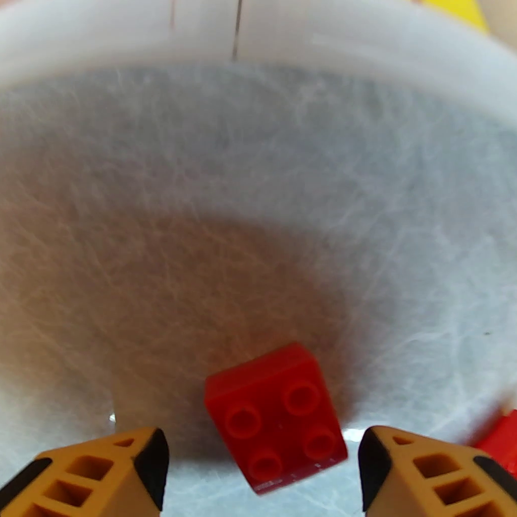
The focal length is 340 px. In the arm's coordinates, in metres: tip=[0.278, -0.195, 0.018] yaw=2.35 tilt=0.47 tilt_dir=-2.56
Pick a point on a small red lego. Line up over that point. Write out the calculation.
Small red lego: at (276, 414)
Spot straight below the gripper: (237, 427)
Offset right in the picture ≈ 0.009 m
Offset up in the picture ≈ 0.009 m
Picture right, in the arm's axes = (cos(yaw), sin(yaw)) = (cos(2.35), sin(2.35)) = (-0.703, 0.711)
Picture up, in the arm's axes = (-sin(yaw), cos(yaw)) = (-0.711, -0.703)
Move = offset right × picture right + offset up × picture up = 0.009 × (-0.703, 0.711) + 0.009 × (-0.711, -0.703) = (-0.013, 0.000) m
New position = tip + move = (0.278, -0.195) + (-0.013, 0.000) = (0.265, -0.195) m
Length of the move = √((-0.013)² + 0.000²) = 0.013 m
Lined up before moving (within 0.02 m)? 0.013 < 0.02, so yes
